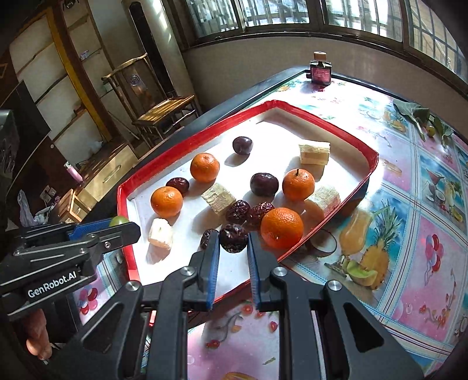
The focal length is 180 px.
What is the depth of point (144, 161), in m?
0.295
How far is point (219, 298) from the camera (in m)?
0.110
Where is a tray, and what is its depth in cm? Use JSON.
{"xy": [124, 198], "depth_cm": 22.0}
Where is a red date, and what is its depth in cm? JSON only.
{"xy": [232, 237], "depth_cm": 10.8}
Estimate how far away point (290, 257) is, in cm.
14.6
